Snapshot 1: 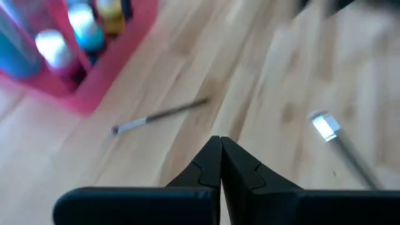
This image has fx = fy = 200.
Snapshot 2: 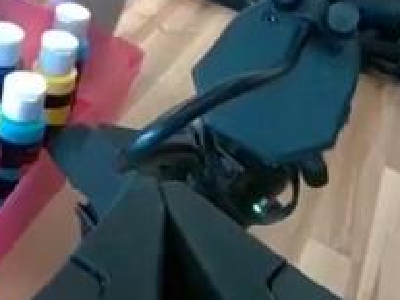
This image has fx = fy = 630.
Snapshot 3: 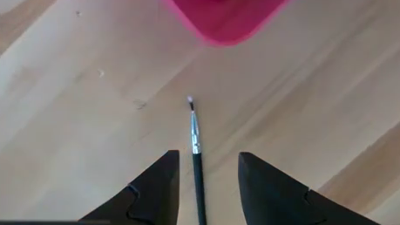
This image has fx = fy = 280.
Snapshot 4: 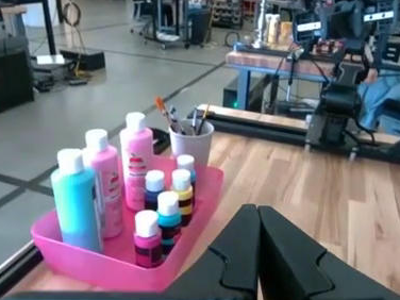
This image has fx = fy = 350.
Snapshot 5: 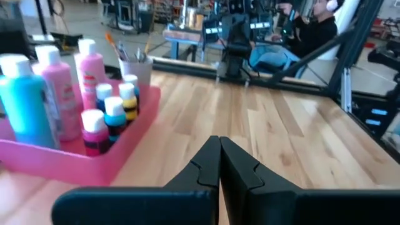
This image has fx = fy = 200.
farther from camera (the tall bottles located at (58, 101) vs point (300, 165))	point (300, 165)
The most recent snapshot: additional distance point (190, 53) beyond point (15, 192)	242.7 cm
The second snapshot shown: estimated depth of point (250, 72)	25.9 cm
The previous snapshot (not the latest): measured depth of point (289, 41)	222.4 cm
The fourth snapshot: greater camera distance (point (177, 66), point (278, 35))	point (177, 66)
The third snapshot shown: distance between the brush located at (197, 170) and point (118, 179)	5.7 cm
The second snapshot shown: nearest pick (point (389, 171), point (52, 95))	point (52, 95)
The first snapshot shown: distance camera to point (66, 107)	26.0 cm
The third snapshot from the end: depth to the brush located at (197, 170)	20.4 cm
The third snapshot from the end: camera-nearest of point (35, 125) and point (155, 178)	point (155, 178)
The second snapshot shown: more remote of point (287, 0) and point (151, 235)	point (287, 0)
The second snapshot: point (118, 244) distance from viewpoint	8.0 cm
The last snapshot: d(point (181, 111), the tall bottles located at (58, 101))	26.8 cm
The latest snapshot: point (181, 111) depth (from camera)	52.3 cm
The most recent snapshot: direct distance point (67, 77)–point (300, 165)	44.5 cm
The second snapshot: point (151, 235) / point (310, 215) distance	45.1 cm
